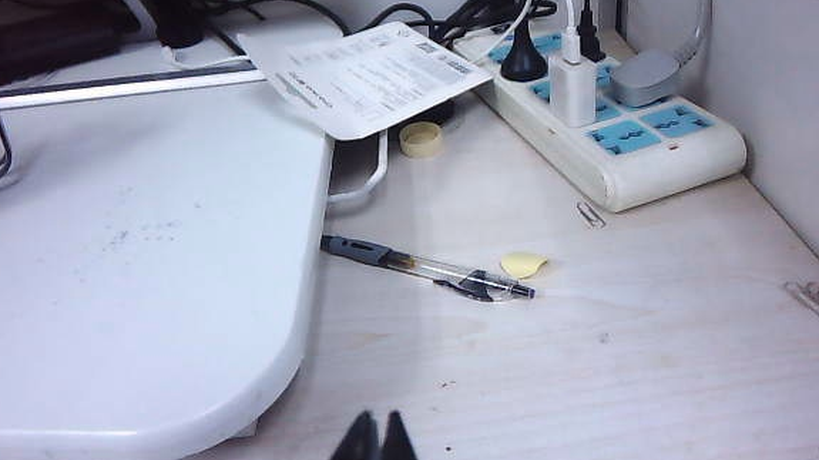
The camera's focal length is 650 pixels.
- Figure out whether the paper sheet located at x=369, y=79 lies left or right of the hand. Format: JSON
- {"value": "left"}
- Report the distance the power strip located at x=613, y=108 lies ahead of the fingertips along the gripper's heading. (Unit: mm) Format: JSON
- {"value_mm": 328}
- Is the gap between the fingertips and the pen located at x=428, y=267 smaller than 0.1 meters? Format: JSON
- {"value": false}
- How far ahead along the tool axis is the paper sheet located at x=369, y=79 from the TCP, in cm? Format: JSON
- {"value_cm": 35.9}
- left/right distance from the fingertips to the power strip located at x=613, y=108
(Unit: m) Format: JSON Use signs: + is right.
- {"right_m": 0.116}
